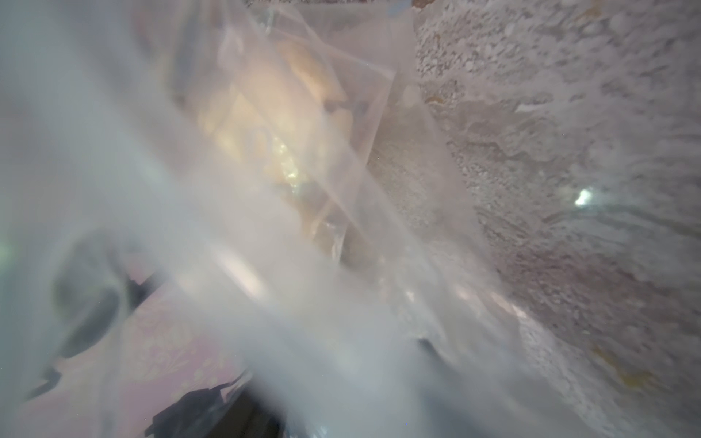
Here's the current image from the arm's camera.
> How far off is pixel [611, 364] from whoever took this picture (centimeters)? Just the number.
8.2
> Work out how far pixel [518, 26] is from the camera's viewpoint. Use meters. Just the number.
0.087
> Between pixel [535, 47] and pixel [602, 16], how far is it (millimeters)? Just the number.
16
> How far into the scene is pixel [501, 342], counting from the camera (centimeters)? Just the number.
10.9
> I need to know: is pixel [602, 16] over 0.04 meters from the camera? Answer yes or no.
yes
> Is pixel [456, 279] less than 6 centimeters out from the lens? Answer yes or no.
no
